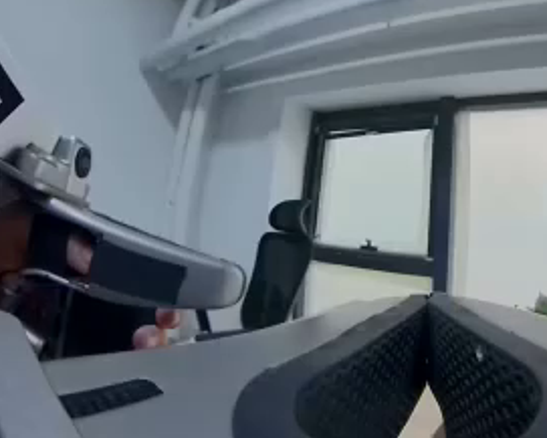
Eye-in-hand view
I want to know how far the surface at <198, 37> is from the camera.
Estimated at 170.2 cm.
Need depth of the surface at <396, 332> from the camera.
Somewhere near 8.9 cm.
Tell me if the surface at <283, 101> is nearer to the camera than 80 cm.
No.
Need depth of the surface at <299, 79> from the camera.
About 180.4 cm from the camera.
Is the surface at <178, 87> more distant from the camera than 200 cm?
Yes.
